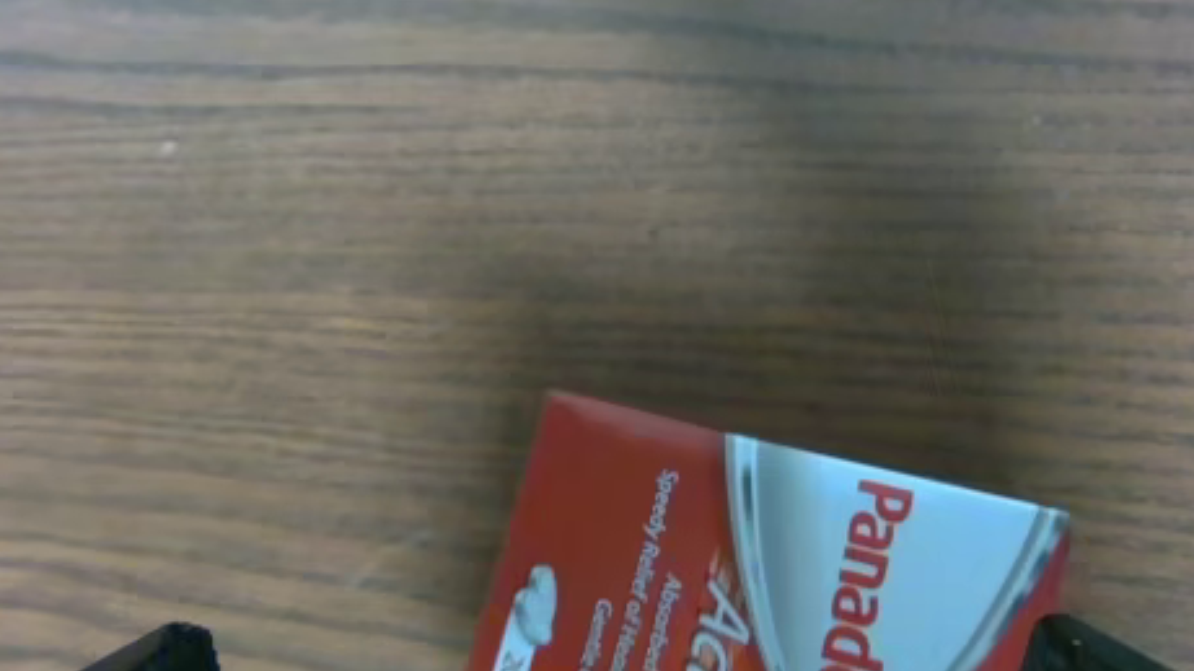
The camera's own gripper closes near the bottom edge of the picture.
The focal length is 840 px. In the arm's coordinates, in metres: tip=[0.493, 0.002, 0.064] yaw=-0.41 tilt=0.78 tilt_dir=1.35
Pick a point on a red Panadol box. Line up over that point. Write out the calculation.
Red Panadol box: at (767, 602)
Where the gripper would land: (638, 653)
Error right in the picture: about 0.021 m
Error up in the picture: about 0.008 m
Picture right, in the arm's axes = (cos(yaw), sin(yaw)) = (cos(-0.41), sin(-0.41)) = (0.917, -0.399)
Picture up, in the arm's axes = (-sin(yaw), cos(yaw)) = (0.399, 0.917)
Move = error right * picture right + error up * picture up = 0.021 * (0.917, -0.399) + 0.008 * (0.399, 0.917) = (0.022, -0.001) m
Goal = tip + move = (0.493, 0.002) + (0.022, -0.001) = (0.515, 0.001) m
Length of the move = sqrt(0.022^2 + (-0.001)^2) = 0.022 m
Lined up already (within 0.02 m)? 0.022 >= 0.02, so no
